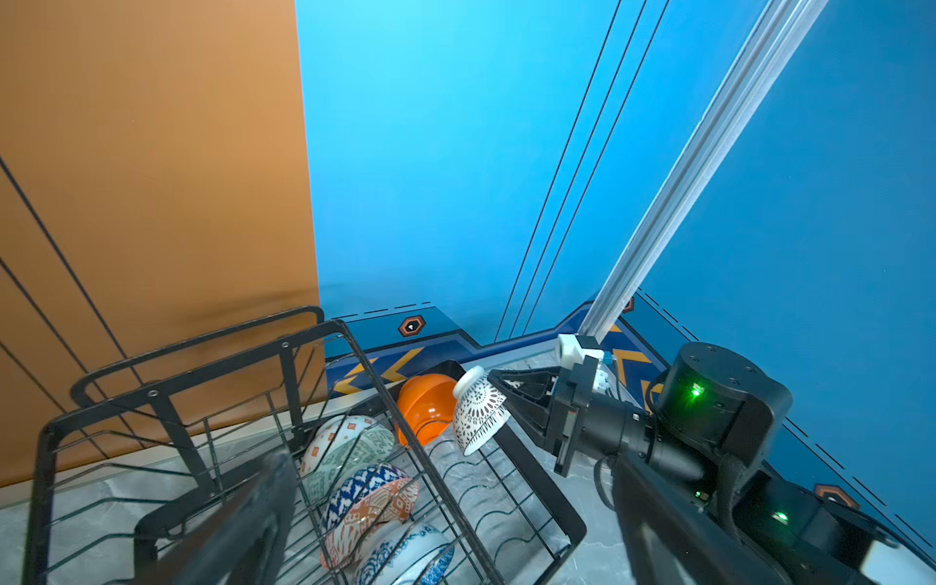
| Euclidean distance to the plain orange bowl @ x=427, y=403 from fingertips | 39.2 cm |
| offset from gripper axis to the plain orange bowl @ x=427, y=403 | left by 3.8 cm and down by 26.1 cm |
